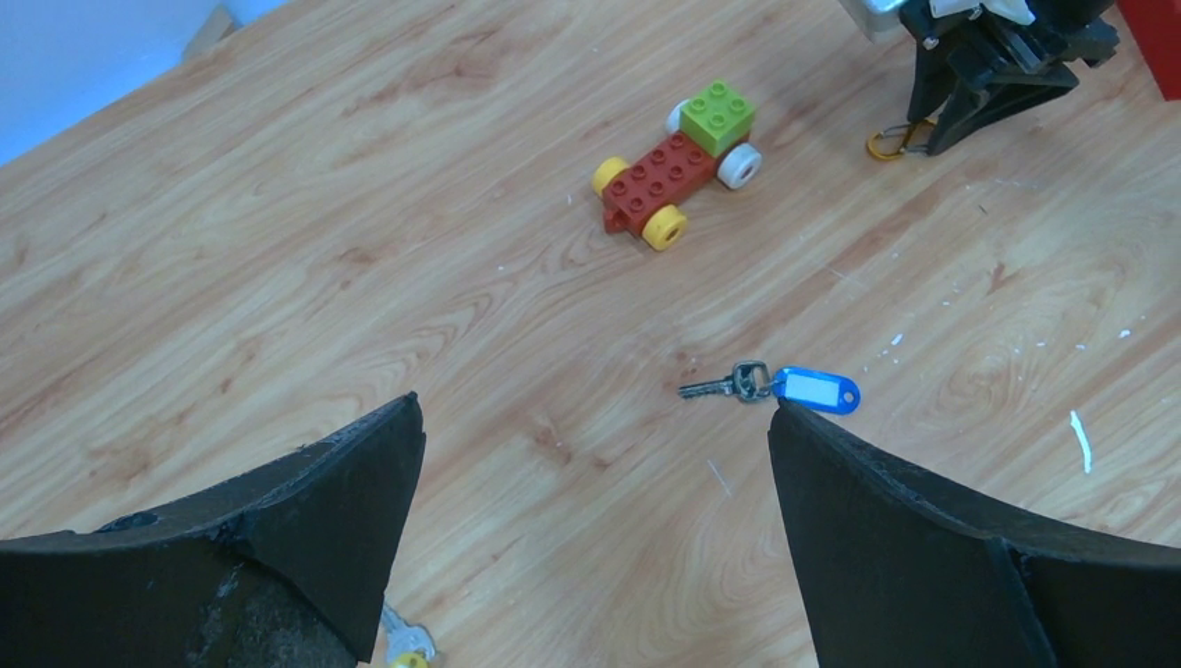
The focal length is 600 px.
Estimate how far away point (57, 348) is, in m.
0.40
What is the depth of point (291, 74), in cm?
45.4
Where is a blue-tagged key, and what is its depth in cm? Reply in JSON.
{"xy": [822, 390], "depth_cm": 34.1}
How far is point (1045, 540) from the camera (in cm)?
6.9
